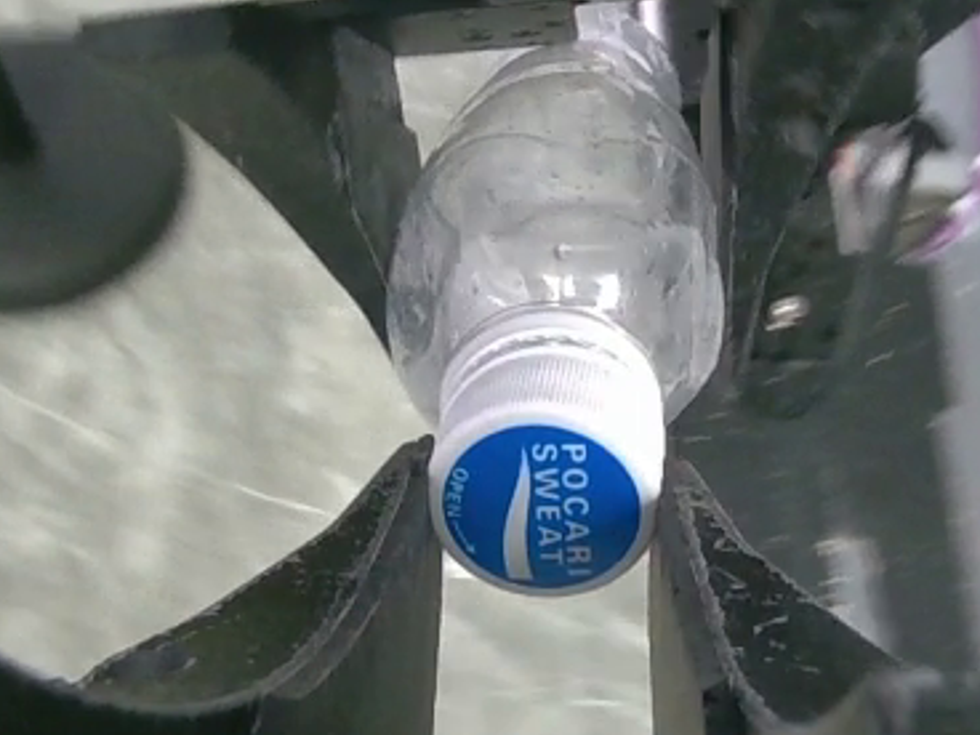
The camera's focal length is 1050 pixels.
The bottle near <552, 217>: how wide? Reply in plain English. Best guess: 5.8 centimetres.
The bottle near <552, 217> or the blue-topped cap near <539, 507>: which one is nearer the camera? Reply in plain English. The blue-topped cap is nearer.
